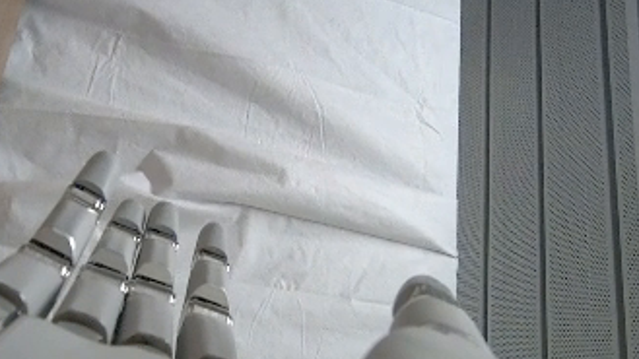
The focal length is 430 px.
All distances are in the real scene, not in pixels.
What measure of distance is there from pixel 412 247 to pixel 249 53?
17.85 inches

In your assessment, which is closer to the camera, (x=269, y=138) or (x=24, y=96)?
(x=24, y=96)

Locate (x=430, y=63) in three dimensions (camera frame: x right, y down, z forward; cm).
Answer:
(21.5, -21.9, 103.8)

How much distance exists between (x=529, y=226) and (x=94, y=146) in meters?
1.464

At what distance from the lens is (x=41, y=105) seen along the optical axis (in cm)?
57.6

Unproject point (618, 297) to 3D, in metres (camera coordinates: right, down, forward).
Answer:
(0.773, 0.310, 1.367)

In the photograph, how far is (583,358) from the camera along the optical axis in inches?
53.83

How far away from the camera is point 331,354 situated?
72.4 cm

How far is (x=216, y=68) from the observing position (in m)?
0.758

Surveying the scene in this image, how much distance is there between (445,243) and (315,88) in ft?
1.237

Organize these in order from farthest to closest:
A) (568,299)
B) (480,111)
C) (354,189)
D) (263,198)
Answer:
(480,111) → (568,299) → (354,189) → (263,198)

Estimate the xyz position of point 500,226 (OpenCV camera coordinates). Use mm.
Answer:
(610, 168, 1734)

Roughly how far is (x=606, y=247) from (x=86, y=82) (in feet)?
4.718

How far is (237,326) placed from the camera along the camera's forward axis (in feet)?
2.126

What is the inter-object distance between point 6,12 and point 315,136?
524mm

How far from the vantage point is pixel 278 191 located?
28.61 inches

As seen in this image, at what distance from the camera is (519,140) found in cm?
180.3

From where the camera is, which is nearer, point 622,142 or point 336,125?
point 336,125

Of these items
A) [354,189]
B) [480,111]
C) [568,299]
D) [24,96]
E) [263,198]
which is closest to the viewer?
[24,96]

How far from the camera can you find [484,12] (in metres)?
2.169

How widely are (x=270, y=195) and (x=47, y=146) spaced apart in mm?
355

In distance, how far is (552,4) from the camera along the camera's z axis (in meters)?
1.906
